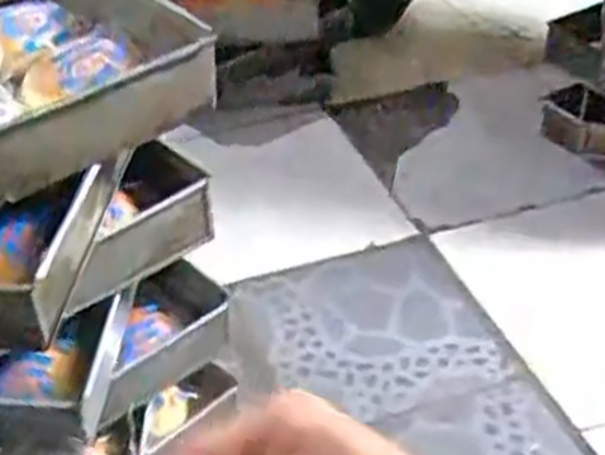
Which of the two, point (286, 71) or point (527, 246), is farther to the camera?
point (286, 71)

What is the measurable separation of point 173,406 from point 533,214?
67.5 cm

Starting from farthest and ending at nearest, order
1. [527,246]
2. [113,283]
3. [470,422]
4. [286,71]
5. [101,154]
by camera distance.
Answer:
[286,71] > [527,246] > [470,422] > [113,283] > [101,154]

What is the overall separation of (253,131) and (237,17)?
26.6 centimetres

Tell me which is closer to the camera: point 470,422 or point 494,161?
point 470,422

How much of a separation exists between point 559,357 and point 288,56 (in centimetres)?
68.7

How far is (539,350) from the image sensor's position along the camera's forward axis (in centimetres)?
151.7

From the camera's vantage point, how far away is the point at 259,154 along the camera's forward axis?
154.3cm

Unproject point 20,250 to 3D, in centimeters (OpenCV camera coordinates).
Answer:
(-22.1, 1.8, 70.7)

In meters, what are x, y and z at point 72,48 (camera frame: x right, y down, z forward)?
(-0.191, -0.149, 0.758)

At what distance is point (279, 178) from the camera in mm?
1558

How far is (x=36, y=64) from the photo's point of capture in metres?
0.749

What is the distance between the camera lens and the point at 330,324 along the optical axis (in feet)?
4.138

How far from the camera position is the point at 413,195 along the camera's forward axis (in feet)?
5.168

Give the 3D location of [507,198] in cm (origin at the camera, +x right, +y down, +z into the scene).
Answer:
(32.4, -4.6, 153.8)

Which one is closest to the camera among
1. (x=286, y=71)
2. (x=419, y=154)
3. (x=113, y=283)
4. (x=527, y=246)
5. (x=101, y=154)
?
(x=101, y=154)

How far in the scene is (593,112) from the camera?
1511mm

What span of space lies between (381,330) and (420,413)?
13.9cm

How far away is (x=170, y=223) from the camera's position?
32.19 inches

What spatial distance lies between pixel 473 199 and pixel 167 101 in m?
0.905

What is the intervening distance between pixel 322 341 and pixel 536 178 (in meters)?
0.490

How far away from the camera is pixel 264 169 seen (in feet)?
5.076

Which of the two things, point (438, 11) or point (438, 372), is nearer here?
point (438, 372)
